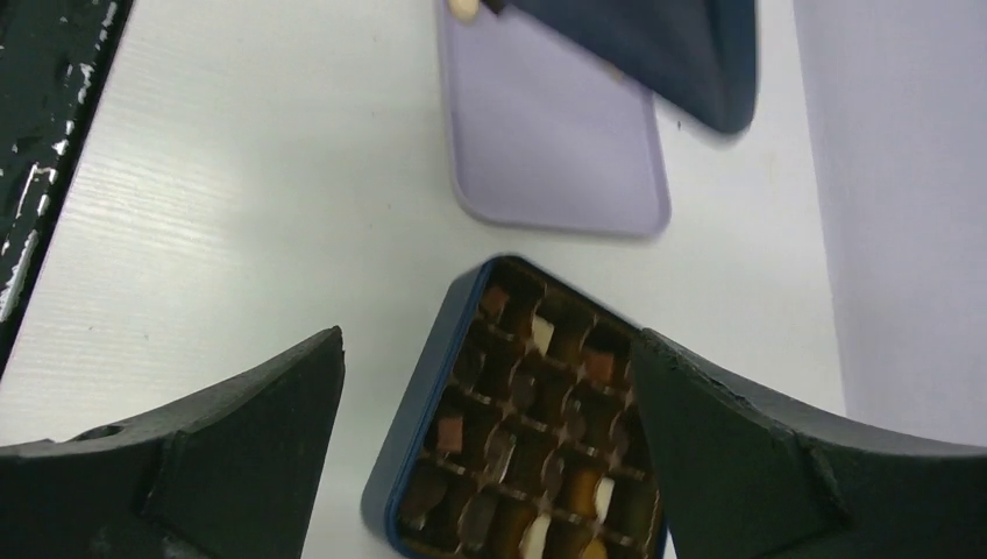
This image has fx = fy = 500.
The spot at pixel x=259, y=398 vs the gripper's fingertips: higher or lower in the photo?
In the photo, the spot at pixel x=259, y=398 appears lower than the gripper's fingertips.
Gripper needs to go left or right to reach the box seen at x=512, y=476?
Should be right.
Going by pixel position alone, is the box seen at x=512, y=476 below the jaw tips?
Yes.
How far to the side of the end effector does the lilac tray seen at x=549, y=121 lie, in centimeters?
Maybe 5.2 centimeters right.
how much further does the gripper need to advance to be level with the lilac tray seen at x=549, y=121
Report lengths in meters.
About 0.301 meters along the axis.
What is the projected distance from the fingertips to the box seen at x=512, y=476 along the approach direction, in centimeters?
2.4 centimeters from the fingertips.
